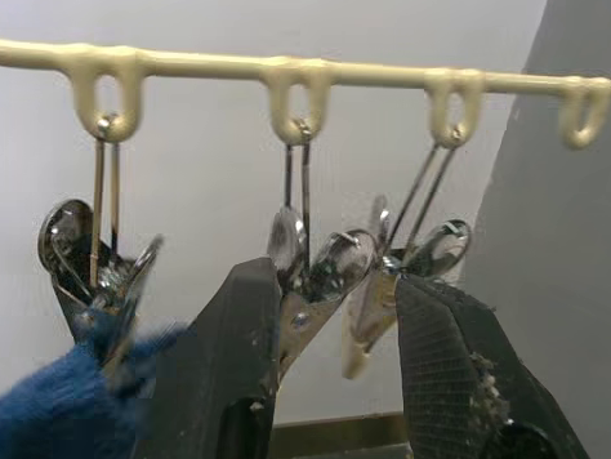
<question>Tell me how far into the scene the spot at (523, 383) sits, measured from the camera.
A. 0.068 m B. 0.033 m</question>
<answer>A.</answer>
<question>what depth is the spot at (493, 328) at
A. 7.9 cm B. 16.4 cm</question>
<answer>A.</answer>
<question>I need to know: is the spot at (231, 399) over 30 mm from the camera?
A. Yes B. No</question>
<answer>A.</answer>
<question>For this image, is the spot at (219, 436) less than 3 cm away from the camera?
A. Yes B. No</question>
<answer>B.</answer>
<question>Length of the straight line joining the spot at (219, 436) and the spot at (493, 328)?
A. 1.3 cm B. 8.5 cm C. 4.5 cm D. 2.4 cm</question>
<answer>C.</answer>
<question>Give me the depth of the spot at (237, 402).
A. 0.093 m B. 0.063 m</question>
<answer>B.</answer>
